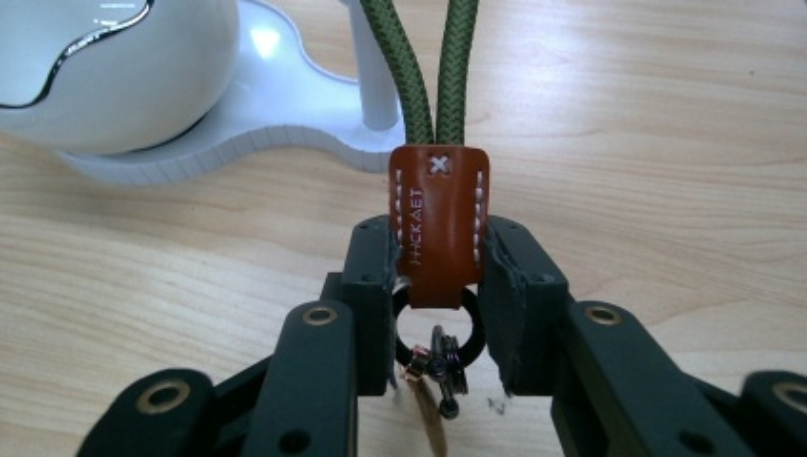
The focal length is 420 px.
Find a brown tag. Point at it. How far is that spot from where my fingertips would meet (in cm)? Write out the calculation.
Where the fingertips would meet: pixel (435, 252), depth ≈ 11.2 cm
Brown tag: pixel (438, 174), depth ≈ 9.1 cm
Forward = object depth − fingertip depth = 9.1 − 11.2 = -2.1 cm
Right of the fingertips ≈ -0.1 cm
Down from the fingertips ≈ -1.8 cm
Distance = √(forward² + right² + down²) = √((-2.1)² + (-0.1)² + (-1.8)²) = 2.8 cm
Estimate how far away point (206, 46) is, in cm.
18.7
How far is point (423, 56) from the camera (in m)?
0.282
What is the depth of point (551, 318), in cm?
7.5
